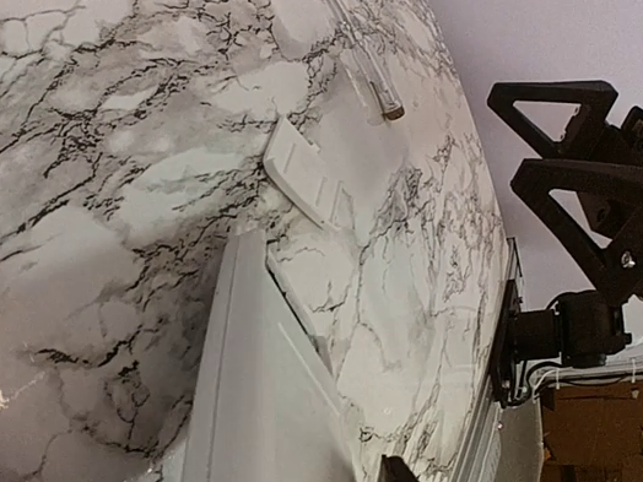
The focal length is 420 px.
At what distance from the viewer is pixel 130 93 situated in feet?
0.380

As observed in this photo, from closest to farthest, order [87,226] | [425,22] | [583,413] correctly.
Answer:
[87,226] < [425,22] < [583,413]

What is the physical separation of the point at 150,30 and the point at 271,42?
0.072 m

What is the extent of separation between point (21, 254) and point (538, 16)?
0.639 m

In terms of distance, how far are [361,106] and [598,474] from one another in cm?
308.9

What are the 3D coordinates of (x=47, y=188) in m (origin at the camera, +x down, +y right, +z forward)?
(-0.014, -0.071, 0.091)

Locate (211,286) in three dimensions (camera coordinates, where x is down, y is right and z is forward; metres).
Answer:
(0.015, -0.036, 0.131)

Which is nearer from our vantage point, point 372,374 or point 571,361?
point 372,374

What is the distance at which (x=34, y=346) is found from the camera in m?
0.081

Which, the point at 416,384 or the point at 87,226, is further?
the point at 416,384

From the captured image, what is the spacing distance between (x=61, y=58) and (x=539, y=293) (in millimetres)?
732

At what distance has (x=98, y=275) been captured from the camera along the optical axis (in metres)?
0.100

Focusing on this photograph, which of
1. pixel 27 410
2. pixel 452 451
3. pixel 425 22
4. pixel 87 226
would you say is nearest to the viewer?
pixel 27 410

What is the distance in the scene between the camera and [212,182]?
0.140 metres

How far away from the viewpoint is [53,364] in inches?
3.30

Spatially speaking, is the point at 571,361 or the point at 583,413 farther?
the point at 583,413

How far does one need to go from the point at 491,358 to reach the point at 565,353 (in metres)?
0.097

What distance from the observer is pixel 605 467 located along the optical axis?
2.004 m

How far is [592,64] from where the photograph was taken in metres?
0.469

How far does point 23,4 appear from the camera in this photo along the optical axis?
86mm

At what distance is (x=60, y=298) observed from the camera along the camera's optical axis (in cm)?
8.9

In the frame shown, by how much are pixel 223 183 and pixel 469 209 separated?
33.7 cm

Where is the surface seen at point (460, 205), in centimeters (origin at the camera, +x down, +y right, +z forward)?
(-3.6, 13.8, 39.7)
